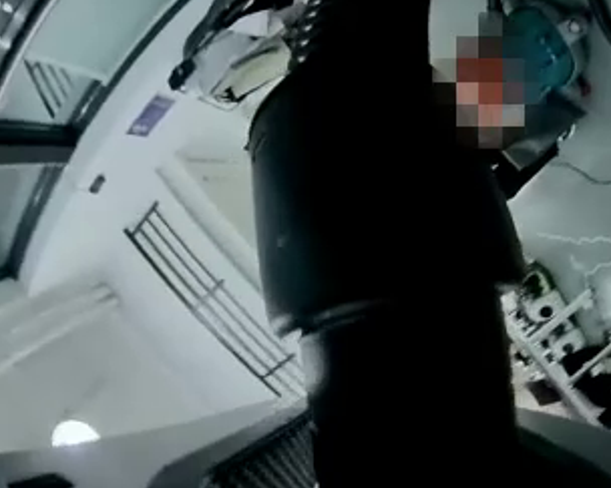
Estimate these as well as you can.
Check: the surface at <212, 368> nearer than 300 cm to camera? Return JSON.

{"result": false}

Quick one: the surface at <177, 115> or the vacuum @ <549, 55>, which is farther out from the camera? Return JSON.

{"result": "surface at <177, 115>"}

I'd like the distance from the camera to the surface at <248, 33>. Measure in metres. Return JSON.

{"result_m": 2.101}

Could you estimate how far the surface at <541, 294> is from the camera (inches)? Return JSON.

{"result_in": 106.4}

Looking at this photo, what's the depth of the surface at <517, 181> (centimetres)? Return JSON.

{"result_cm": 121.5}

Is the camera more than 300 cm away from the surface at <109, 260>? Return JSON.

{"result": true}

